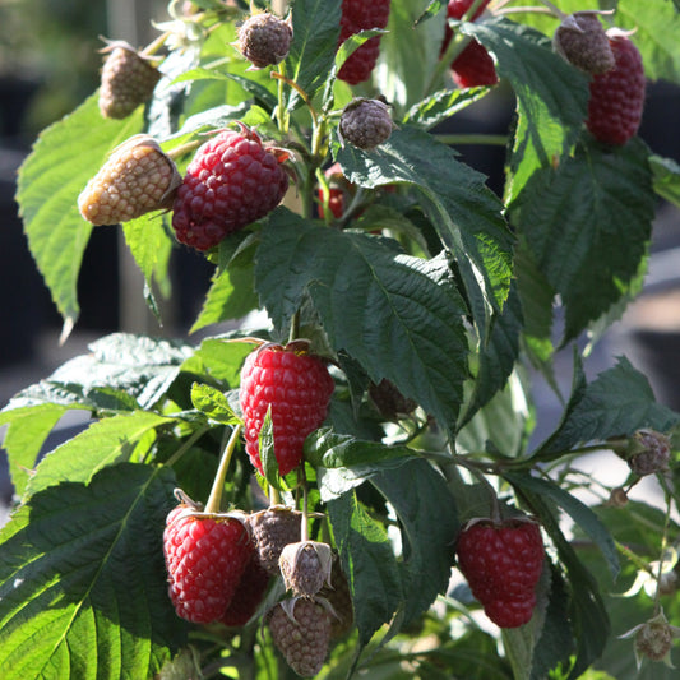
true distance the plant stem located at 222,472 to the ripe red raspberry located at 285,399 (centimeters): 3.3
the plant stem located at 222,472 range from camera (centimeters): 35.6
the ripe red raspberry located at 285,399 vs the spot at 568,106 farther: spot at 568,106
